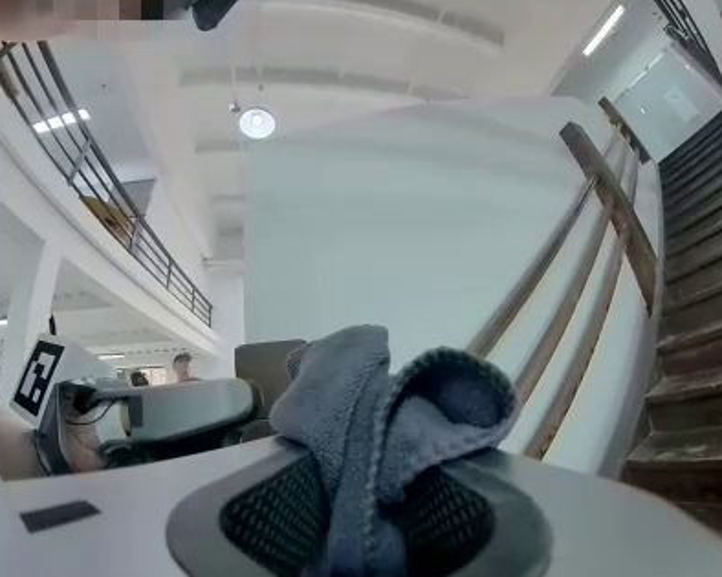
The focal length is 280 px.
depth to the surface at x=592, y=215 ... 132.4 cm
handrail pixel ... x=603, y=222
